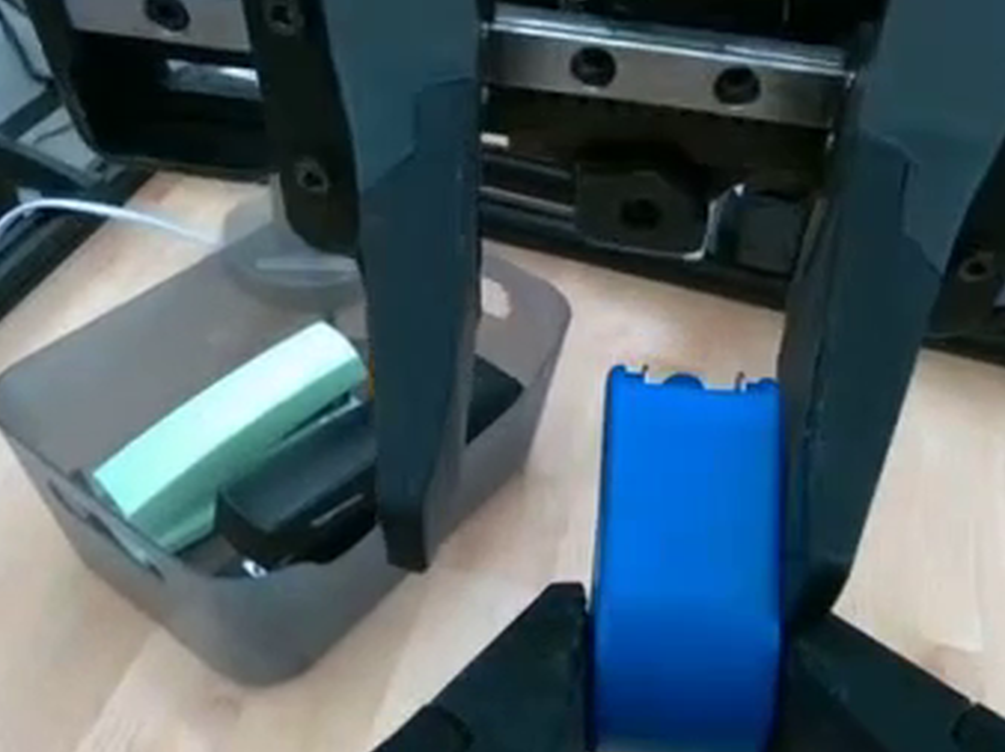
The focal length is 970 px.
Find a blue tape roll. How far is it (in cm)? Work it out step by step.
Location: (688, 631)
Endpoints: (596, 566), (777, 566)
Apparent size = 777 - 596 = 181 px
True size ≈ 1.7 cm
Distance = focal length * true size / apparent size = 970 * 1.7 / 181 = 9.1 cm
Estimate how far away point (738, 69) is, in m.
0.13
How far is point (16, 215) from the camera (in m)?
0.50
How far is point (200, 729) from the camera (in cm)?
34.4
